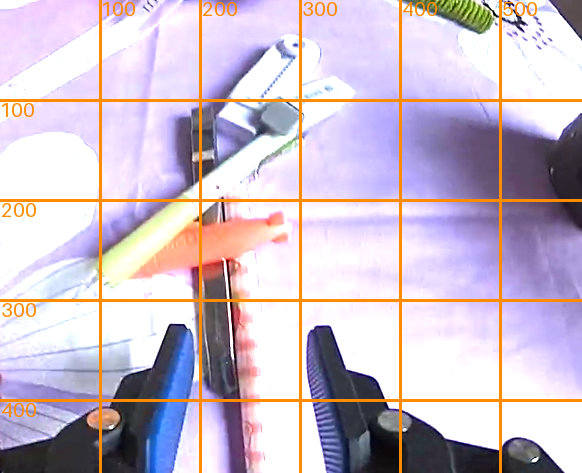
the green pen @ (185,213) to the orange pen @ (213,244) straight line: 15 mm
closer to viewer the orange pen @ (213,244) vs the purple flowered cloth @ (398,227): the orange pen
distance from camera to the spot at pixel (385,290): 173 mm
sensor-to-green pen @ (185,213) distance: 151 mm
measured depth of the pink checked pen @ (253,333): 148 mm
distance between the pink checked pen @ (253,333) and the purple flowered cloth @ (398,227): 82 mm
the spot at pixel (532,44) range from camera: 307 mm
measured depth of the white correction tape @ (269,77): 203 mm
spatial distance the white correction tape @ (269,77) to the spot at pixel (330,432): 169 mm
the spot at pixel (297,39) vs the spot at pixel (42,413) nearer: the spot at pixel (42,413)
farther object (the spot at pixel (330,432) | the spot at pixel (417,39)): the spot at pixel (417,39)
